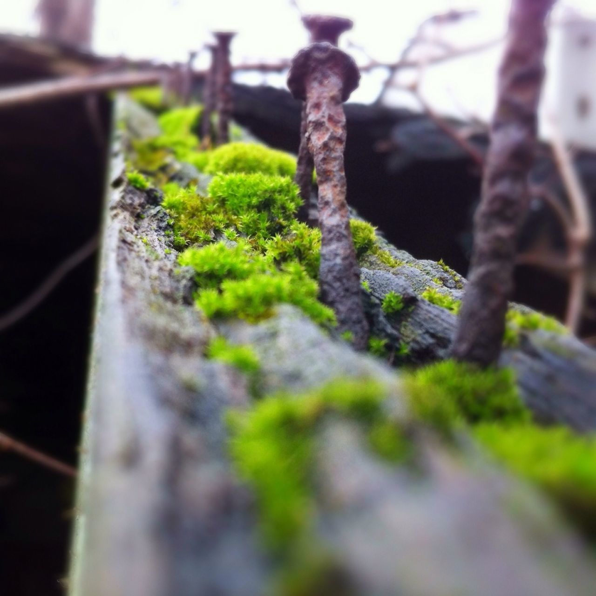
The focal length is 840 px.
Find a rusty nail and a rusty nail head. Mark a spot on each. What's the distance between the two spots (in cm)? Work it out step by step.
Rusty nail: pixel (326, 149), depth ≈ 11.0 cm
Rusty nail head: pixel (320, 64), depth ≈ 11.1 cm
Offset in the image plane ≈ 1.1 cm
Depth offset = 11.1 - 11.0 = 0.1 cm
Total distance = √(offset in the image plane² + depth offset²) = √(1.1² + 0.1²) = 1.1 cm
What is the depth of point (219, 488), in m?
0.075
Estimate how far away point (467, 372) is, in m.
0.088
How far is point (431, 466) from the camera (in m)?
0.075
